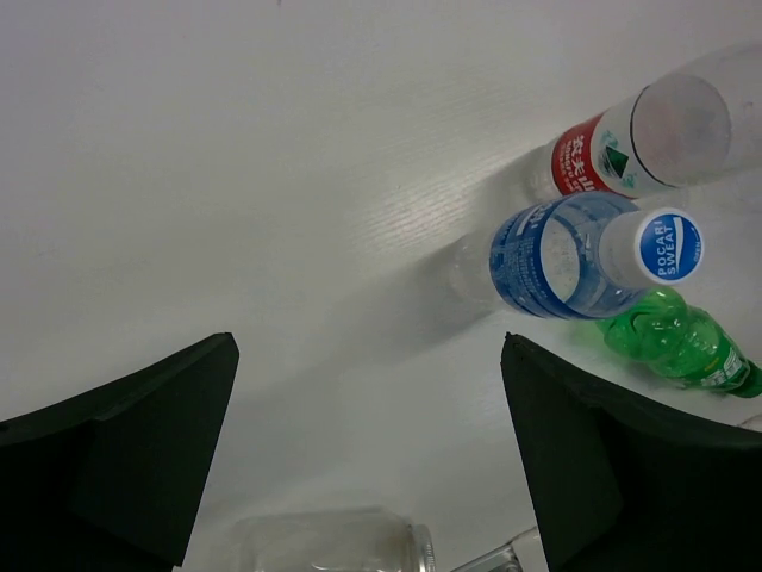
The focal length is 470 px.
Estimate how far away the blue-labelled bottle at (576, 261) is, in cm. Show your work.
Actual span ≈ 5.8 cm
Edge pixels: (576, 194), (576, 318)
Apparent span = 318 - 194 = 124 px
Depth = focal length · actual span / apparent span = 470 · 5.8 / 124 = 22.0 cm
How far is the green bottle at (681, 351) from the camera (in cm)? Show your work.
Actual span ≈ 5.7 cm
Edge pixels: (667, 379), (703, 312)
Apparent span = √((703 - 667)² + (379 - 312)²) = 76 px
Depth = focal length · actual span / apparent span = 470 · 5.7 / 76 = 35.2 cm
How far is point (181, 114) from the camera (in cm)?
34.6
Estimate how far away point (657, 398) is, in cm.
39.4
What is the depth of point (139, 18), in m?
0.34
